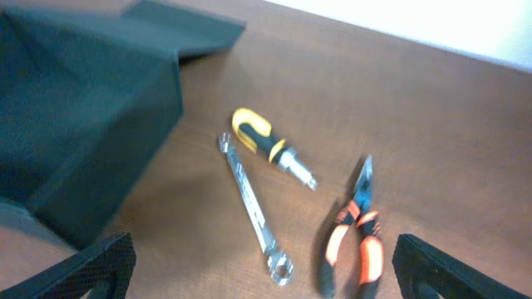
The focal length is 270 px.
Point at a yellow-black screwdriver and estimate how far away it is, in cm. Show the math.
Position in the image: (252, 127)
Edge pixels: (235, 112), (312, 189)
Size in pixels = √((312 - 235)² + (189 - 112)²) = 109 px
Real size ≈ 12.1 cm
Distance = focal length × real size / size in pixels = 270 × 12.1 / 109 = 30.0 cm
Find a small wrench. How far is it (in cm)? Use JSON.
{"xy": [279, 262], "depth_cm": 23.6}
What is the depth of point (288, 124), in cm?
34.4
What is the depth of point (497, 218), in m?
0.297
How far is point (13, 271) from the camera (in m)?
0.207
